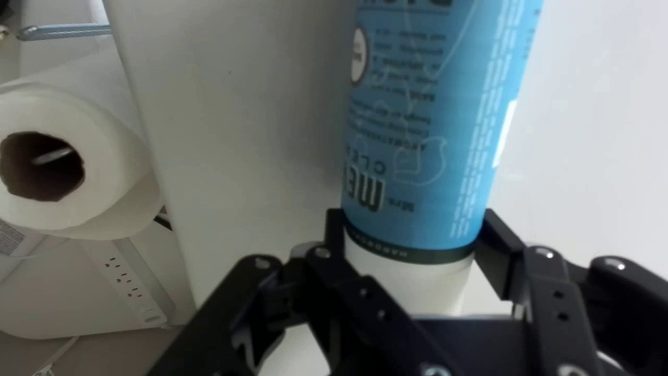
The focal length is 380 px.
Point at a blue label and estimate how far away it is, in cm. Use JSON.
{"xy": [441, 48], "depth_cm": 11.2}
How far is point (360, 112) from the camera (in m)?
0.134
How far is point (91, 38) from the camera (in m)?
0.420
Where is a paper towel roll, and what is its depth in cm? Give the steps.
Location: (86, 196)
Edges: (43, 72), (89, 238)
Size in pixels = sqrt((89 - 43)^2 + (238 - 72)^2) = 172 px
Real size: about 9.5 cm
Depth = focal length * real size / size in pixels = 380 * 9.5 / 172 = 21.0 cm
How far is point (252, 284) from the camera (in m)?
0.106
